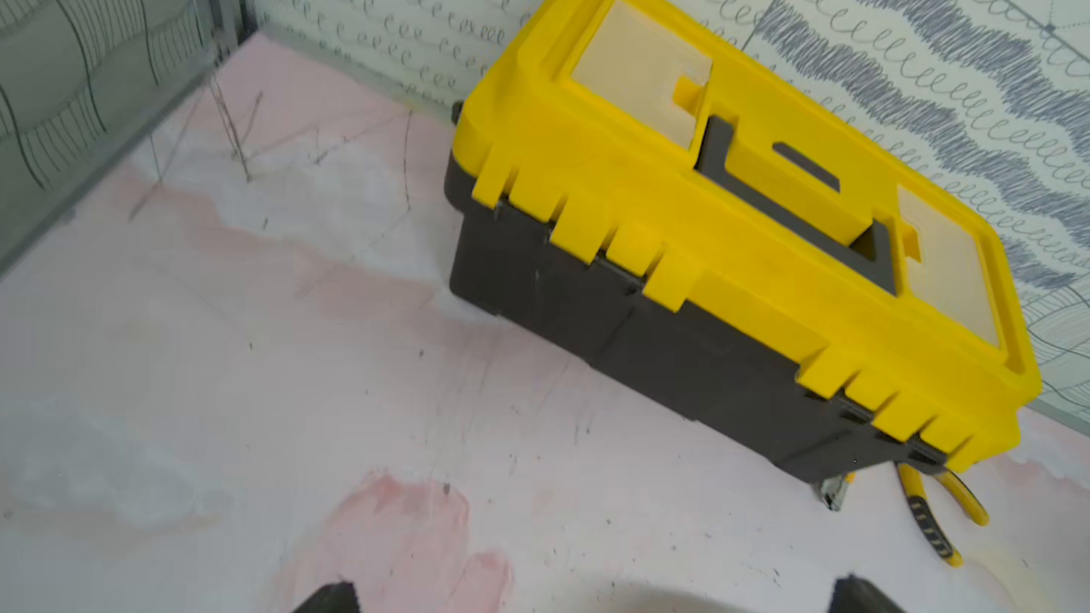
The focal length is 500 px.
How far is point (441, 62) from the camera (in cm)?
41.2
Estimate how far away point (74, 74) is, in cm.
30.5
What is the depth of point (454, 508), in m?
0.301
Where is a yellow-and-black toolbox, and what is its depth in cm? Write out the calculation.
Pixel: (738, 239)
Edge pixels: (470, 93), (1022, 408)
Size in pixels = sqrt((1022 - 470)**2 + (408 - 93)**2) = 636 px
Real size ~ 32.6 cm
Depth = focal length * real size / size in pixels = 500 * 32.6 / 636 = 25.6 cm
